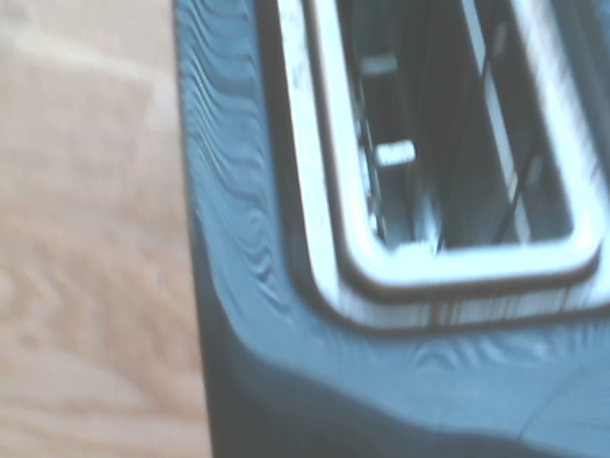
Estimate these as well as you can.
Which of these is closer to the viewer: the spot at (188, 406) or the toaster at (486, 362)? toaster at (486, 362)
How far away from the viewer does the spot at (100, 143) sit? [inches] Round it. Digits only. 13
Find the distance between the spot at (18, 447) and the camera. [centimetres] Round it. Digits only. 28
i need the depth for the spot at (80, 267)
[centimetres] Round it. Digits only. 30
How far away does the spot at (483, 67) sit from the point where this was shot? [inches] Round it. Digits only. 7
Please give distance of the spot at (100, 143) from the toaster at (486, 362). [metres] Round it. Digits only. 0.21
